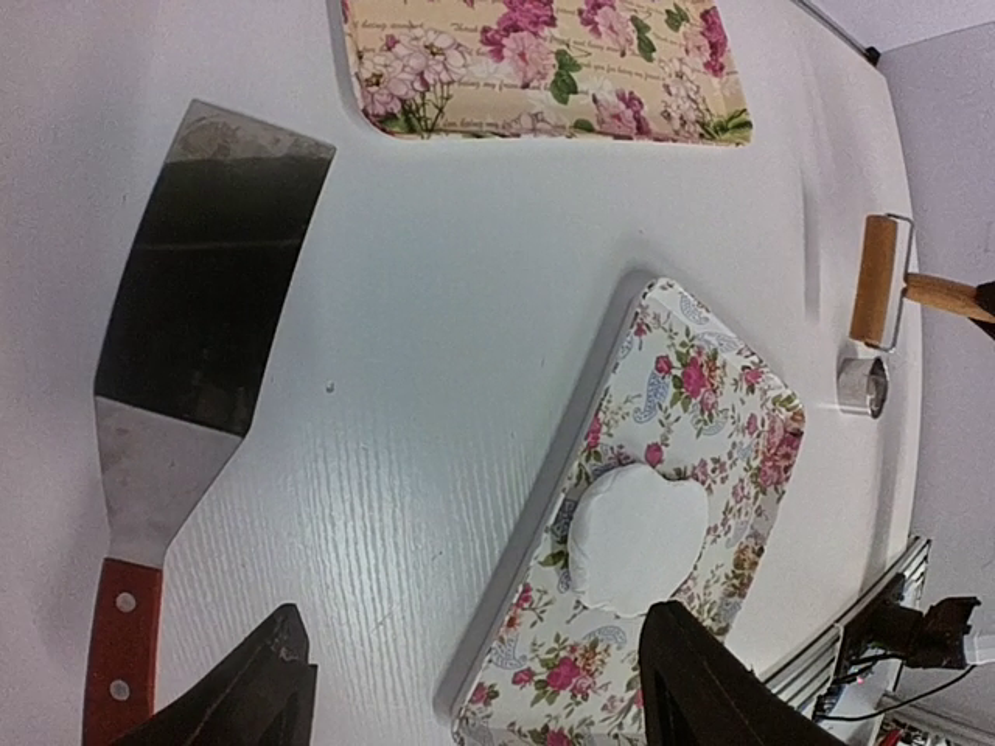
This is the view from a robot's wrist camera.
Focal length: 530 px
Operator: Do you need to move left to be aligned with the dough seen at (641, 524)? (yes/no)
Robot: no
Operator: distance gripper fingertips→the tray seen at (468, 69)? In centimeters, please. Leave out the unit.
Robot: 25.5
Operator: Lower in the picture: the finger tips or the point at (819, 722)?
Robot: the point at (819, 722)
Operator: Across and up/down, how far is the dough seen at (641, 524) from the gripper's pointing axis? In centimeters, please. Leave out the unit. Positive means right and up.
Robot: (9.0, -12.2)
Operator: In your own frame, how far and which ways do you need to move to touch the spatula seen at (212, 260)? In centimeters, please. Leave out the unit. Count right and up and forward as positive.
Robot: (-11.4, 4.1, 13.4)
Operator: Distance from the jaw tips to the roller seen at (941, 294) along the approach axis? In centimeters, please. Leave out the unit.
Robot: 21.4
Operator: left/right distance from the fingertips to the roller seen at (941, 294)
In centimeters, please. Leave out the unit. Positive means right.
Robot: 32.8
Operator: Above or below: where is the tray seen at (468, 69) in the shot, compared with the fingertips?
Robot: above
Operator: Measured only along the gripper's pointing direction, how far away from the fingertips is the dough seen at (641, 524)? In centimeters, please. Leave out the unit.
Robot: 16.0
